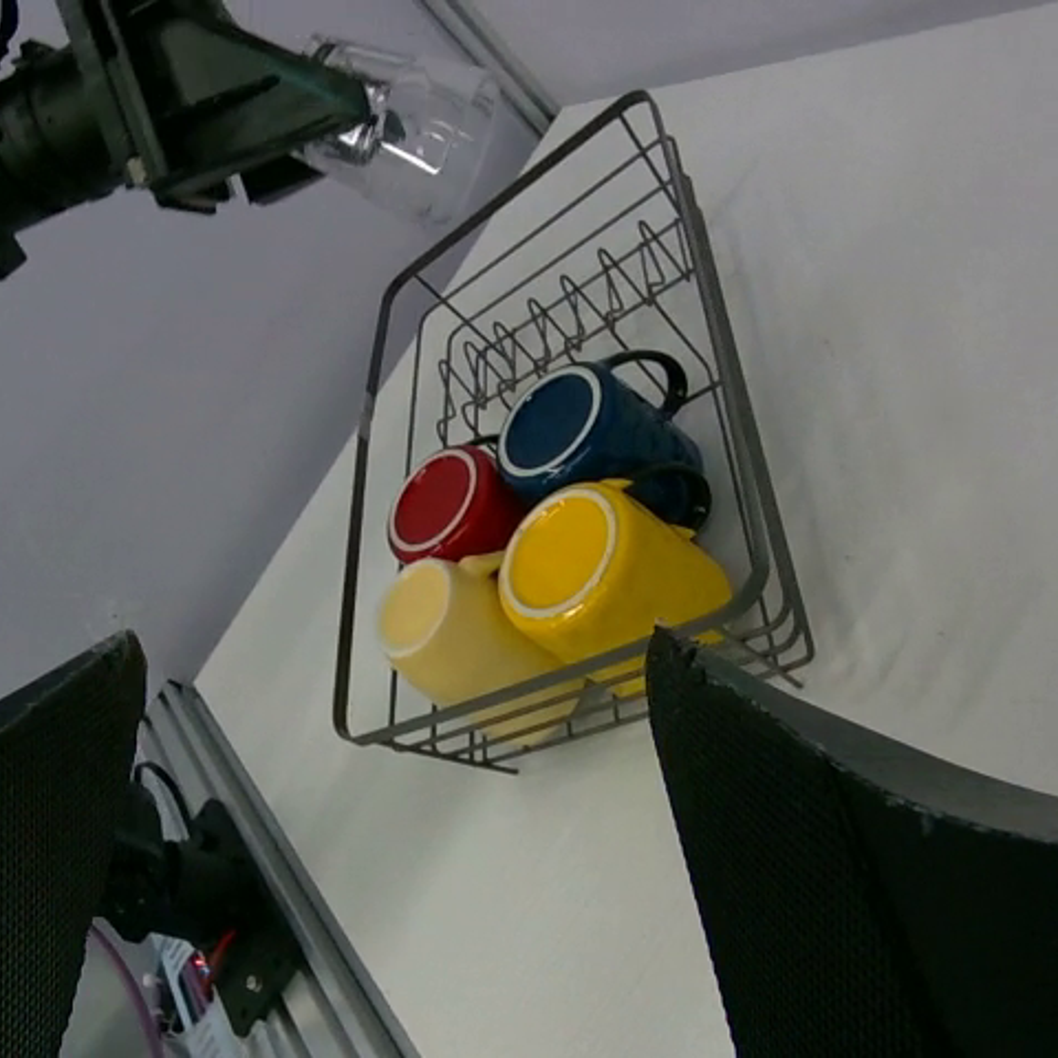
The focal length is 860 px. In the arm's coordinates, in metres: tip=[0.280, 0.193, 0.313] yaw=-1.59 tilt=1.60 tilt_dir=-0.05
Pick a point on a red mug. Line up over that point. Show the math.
Red mug: at (455, 512)
Spot straight below the gripper: (965, 995)
Gap right in the image ≈ -0.133 m
Gap up in the image ≈ 0.255 m
Image right, in the arm's axes = (cos(yaw), sin(yaw)) = (cos(-1.59), sin(-1.59)) = (-0.019, -1.000)
Image up, in the arm's axes = (-sin(yaw), cos(yaw)) = (1.000, -0.019)
Move = gap right × image right + gap up × image up = -0.133 × (-0.019, -1.000) + 0.255 × (1.000, -0.019) = (0.258, 0.128) m
Target = tip + move = (0.280, 0.193) + (0.258, 0.128) = (0.538, 0.321) m
Distance to move = √(0.258² + 0.128²) = 0.288 m
Already lined up (within 0.02 m)? 0.288 ≥ 0.02, so no
